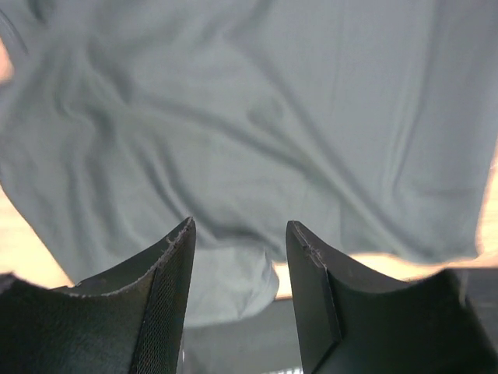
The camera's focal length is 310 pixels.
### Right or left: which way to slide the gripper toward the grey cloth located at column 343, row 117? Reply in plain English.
Right, as far as I can tell.

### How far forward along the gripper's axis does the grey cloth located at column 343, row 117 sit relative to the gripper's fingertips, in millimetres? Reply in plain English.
Roughly 179 millimeters.

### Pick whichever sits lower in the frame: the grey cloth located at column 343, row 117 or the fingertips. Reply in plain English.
In the frame, the fingertips appear lower than the grey cloth located at column 343, row 117.

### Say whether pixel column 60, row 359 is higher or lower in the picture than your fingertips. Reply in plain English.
Pixel column 60, row 359 is lower in the picture.

